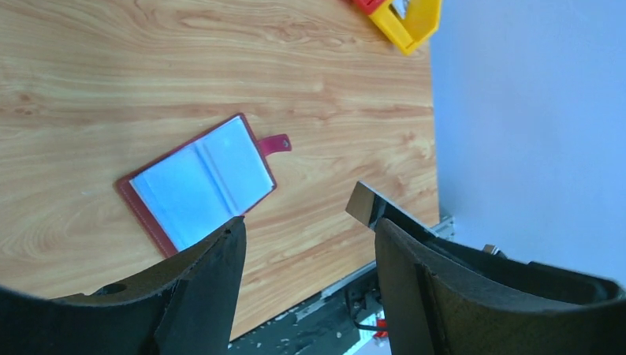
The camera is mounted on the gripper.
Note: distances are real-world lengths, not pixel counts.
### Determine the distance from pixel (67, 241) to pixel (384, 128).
48.7 cm.

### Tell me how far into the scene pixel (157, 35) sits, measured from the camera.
33.0 cm.

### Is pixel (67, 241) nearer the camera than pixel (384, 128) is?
Yes.

